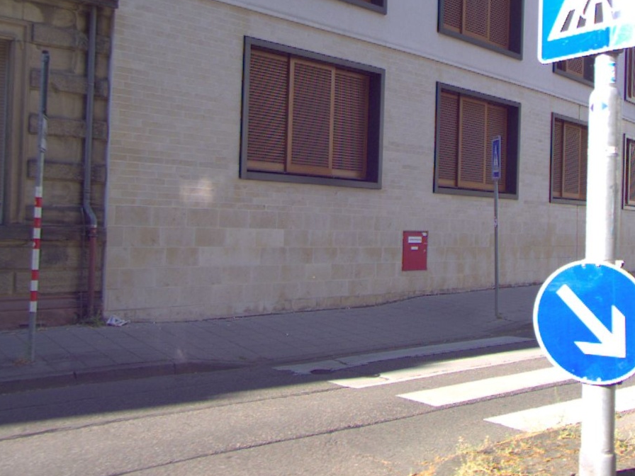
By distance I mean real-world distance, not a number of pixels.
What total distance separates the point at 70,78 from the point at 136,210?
6.00ft

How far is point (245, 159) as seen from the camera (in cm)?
1082

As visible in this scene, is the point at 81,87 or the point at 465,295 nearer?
the point at 81,87

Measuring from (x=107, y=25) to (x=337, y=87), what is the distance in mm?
4278

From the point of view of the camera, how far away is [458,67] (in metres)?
13.9

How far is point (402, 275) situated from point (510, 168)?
4176 mm

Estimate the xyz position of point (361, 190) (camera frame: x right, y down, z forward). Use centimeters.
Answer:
(78, -81, 1225)

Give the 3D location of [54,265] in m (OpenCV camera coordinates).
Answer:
(-3.30, 0.32, 8.88)

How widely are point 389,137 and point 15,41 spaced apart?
6458 millimetres

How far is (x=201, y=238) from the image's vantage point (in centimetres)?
1015

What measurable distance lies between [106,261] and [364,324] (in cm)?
363

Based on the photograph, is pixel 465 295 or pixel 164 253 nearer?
pixel 164 253

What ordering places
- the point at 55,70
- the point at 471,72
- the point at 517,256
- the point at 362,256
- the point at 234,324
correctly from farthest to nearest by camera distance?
the point at 517,256 → the point at 471,72 → the point at 362,256 → the point at 234,324 → the point at 55,70

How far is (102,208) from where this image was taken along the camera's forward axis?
9.17 metres

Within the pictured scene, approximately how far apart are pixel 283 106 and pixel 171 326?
13.0 feet

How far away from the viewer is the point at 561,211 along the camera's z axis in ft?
56.0

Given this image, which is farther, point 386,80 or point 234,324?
point 386,80

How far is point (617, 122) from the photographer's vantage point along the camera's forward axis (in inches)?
767

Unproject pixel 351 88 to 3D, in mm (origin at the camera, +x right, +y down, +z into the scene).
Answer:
(604, -2561, 12281)

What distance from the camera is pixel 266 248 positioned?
35.9 feet

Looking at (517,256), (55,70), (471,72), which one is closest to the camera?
(55,70)

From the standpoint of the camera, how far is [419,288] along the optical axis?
13348mm

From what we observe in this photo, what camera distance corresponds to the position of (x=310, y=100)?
1154cm
